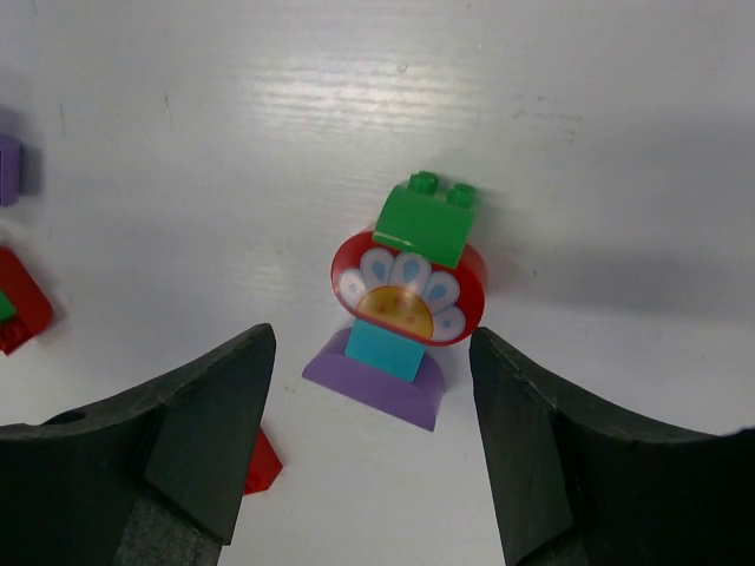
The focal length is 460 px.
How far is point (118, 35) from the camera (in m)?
0.211
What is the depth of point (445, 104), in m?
0.184
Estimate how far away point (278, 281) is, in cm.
22.7
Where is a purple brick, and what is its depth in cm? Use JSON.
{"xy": [8, 146], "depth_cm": 23.5}
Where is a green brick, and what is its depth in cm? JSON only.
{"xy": [420, 223], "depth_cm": 16.2}
